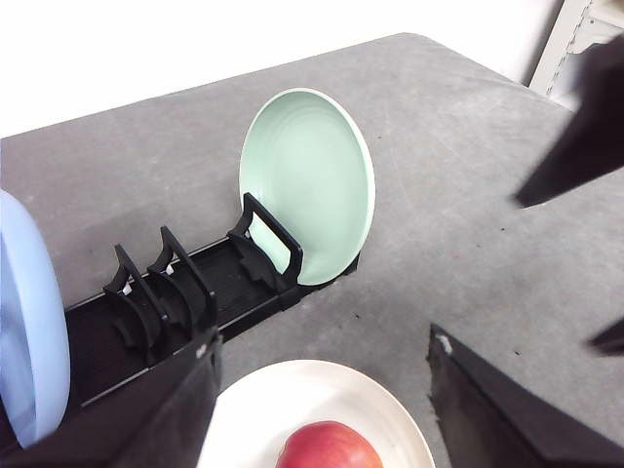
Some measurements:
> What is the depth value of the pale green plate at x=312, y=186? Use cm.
around 48.1 cm
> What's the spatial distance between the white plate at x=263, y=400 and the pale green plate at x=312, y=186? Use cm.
around 22.1 cm
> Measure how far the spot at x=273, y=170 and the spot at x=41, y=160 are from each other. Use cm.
around 34.1 cm
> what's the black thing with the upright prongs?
It's a black dish rack.
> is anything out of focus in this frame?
Yes, the dark shapes at the right edge and the gripper fingers at the bottom are blurry, while the tabletop is fairly sharp.
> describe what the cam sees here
A gripper is over a white plate holding a round red fruit on a grey-covered table, with a pale green plate and a light blue dish in a black rack behind it.
